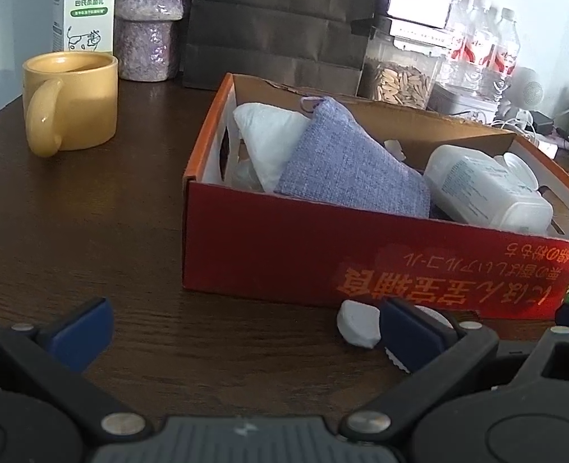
Input: Measure the straight-line distance from the spot at (x=477, y=221) to the spot at (x=352, y=143). I need it in inches. No need to be exact. Reply in plain English.
Output: The spot at (x=477, y=221) and the spot at (x=352, y=143) are 4 in apart.
Input: For this image, determine the depth of the spot at (x=268, y=409). I need it in inches. No need to be exact. Reply in plain English.
Output: From the viewpoint of this photo, the spot at (x=268, y=409) is 7 in away.
Input: Work out how far the spot at (x=477, y=221) is from the camera's viewpoint. I need it in inches. No need to be exact. Reply in plain English.
Output: Along the camera's viewing axis, the spot at (x=477, y=221) is 10 in out.
Input: How far is the spot at (x=261, y=214) from where the picture was taken (inches)? No need to be exact. Reply in plain English.
Output: From the lens, the spot at (x=261, y=214) is about 8 in away.
Input: If I'm looking through this camera, how far away is the spot at (x=4, y=251) (inches)? No need to be exact. Reply in plain English.
Output: The range from the camera to the spot at (x=4, y=251) is 9 in.
Input: Work out whether the spot at (x=135, y=366) or the spot at (x=517, y=386) is the more distant one. Reply in plain English.
Output: Of the spot at (x=135, y=366) and the spot at (x=517, y=386), the camera is farther from the spot at (x=135, y=366).
Input: I want to know how far the spot at (x=352, y=143) is from the camera. I need it in inches. No need to be exact. Reply in plain English.
Output: The picture puts the spot at (x=352, y=143) at a depth of 11 in.
